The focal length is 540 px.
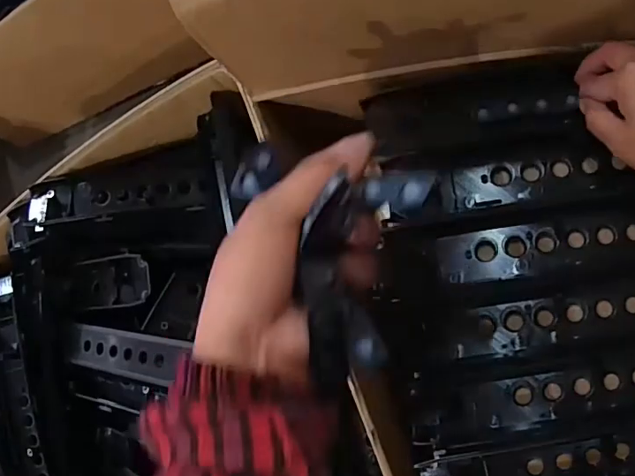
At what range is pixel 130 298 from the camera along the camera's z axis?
0.534m

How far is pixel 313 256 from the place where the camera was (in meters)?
0.244

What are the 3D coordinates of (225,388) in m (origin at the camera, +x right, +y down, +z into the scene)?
(-0.040, 0.061, 0.222)

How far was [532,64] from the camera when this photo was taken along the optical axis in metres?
0.370

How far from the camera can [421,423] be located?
14.62 inches

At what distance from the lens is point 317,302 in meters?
0.243

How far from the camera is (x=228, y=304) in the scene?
245mm

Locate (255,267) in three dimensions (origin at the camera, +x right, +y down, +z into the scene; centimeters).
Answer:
(-2.8, 1.3, 24.5)

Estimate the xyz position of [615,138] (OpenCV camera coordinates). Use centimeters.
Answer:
(17.7, -6.9, 29.4)

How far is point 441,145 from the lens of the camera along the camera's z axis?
1.300ft

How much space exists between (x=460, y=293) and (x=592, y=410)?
0.130 metres

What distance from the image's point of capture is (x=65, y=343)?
1.789 ft

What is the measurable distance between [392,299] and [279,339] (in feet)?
0.556

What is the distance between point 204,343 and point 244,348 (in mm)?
21

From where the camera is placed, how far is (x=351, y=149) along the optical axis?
0.267 meters
